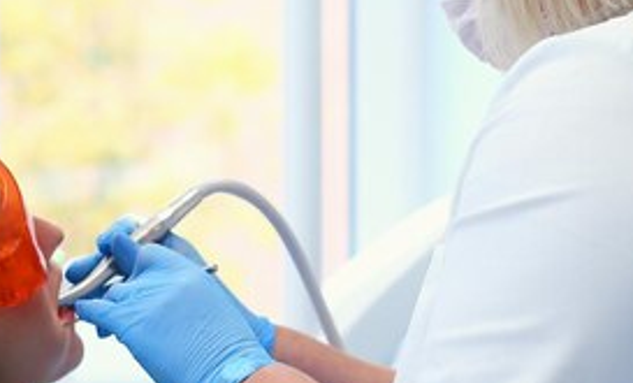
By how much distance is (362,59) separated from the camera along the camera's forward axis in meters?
4.45

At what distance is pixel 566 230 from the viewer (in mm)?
1252

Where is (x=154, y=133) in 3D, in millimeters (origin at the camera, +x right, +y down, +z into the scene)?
(-415, -148, 4797)

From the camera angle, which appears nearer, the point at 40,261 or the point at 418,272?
the point at 40,261

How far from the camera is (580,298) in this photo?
1.24 metres

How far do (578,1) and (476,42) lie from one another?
0.22 metres

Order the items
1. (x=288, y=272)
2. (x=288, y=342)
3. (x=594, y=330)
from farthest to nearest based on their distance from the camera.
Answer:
(x=288, y=272) > (x=288, y=342) > (x=594, y=330)

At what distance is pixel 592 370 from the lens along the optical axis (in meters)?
1.24

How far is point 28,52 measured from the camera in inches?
177

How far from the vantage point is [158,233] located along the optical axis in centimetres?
182

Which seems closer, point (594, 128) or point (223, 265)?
point (594, 128)

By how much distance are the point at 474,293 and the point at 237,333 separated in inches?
12.2

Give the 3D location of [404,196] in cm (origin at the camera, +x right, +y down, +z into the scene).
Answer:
(21, 1, 450)

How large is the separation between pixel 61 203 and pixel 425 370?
3.47 meters

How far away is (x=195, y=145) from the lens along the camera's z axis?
480 centimetres

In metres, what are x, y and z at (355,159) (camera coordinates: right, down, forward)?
(0.09, -0.08, 4.51)

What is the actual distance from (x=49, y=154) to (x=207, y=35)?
1.67 feet

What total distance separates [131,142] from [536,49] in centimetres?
350

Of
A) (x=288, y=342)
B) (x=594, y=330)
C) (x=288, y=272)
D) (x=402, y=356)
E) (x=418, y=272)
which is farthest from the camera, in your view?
(x=288, y=272)

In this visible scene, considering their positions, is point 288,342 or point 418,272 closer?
point 288,342

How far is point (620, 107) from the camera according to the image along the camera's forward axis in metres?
1.29

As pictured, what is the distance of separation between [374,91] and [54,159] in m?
0.82

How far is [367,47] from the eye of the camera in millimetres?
4454
